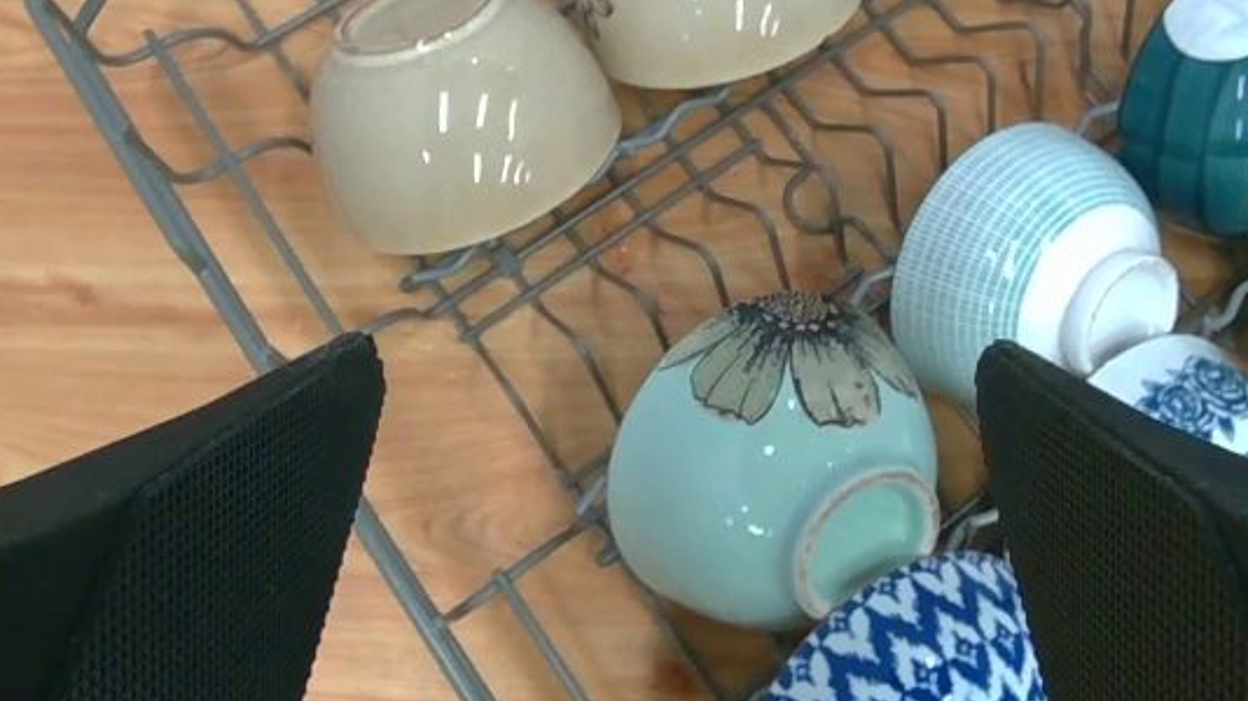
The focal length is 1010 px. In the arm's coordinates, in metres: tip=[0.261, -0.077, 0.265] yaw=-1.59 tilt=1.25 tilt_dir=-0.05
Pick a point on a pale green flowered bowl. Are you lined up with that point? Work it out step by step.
Pale green flowered bowl: at (772, 501)
Spot straight below the gripper: (616, 503)
Offset right in the picture ≈ 0.045 m
Offset up in the picture ≈ -0.001 m
Picture right, in the arm's axes = (cos(yaw), sin(yaw)) = (cos(-1.59), sin(-1.59)) = (-0.019, -1.000)
Picture up, in the arm's axes = (-sin(yaw), cos(yaw)) = (1.000, -0.019)
Move = offset right × picture right + offset up × picture up = 0.045 × (-0.019, -1.000) + (-0.001) × (1.000, -0.019) = (-0.002, -0.045) m
Goal = tip + move = (0.261, -0.077) + (-0.002, -0.045) = (0.259, -0.122) m
Length of the move = √((-0.002)² + (-0.045)²) = 0.045 m
Lined up (within 0.02 m)? 0.045 ≥ 0.02, so no
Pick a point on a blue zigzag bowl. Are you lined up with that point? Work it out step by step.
Blue zigzag bowl: at (903, 699)
Spot straight below the gripper: (616, 503)
Offset right in the picture ≈ 0.081 m
Offset up in the picture ≈ -0.054 m
Picture right, in the arm's axes = (cos(yaw), sin(yaw)) = (cos(-1.59), sin(-1.59)) = (-0.019, -1.000)
Picture up, in the arm's axes = (-sin(yaw), cos(yaw)) = (1.000, -0.019)
Move = offset right × picture right + offset up × picture up = 0.081 × (-0.019, -1.000) + (-0.054) × (1.000, -0.019) = (-0.056, -0.080) m
Goal = tip + move = (0.261, -0.077) + (-0.056, -0.080) = (0.205, -0.157) m
Length of the move = √((-0.056)² + (-0.080)²) = 0.098 m
Lined up (within 0.02 m)? 0.098 ≥ 0.02, so no
